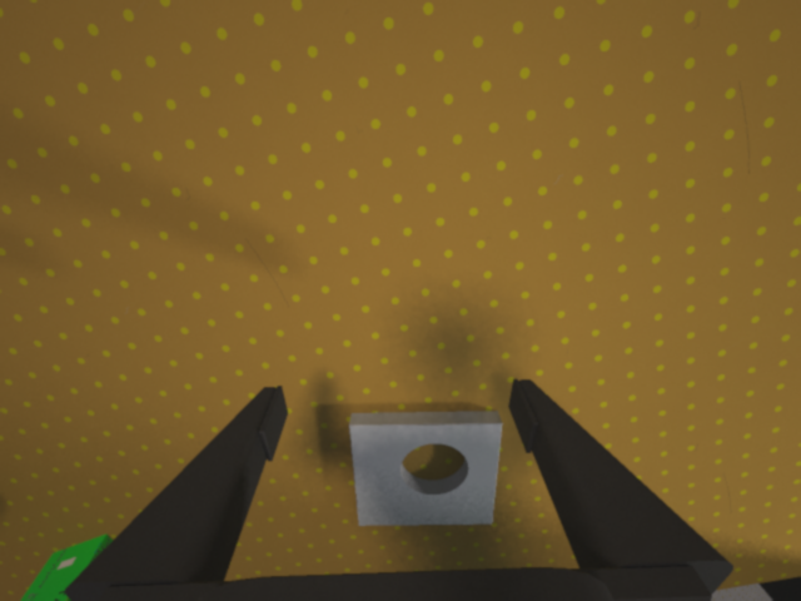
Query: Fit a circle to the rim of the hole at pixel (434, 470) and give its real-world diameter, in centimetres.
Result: 3.6
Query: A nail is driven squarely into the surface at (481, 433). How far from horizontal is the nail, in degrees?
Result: 90
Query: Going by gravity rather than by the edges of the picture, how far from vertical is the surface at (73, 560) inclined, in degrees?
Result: 10
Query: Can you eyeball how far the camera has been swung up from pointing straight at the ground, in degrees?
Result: 22
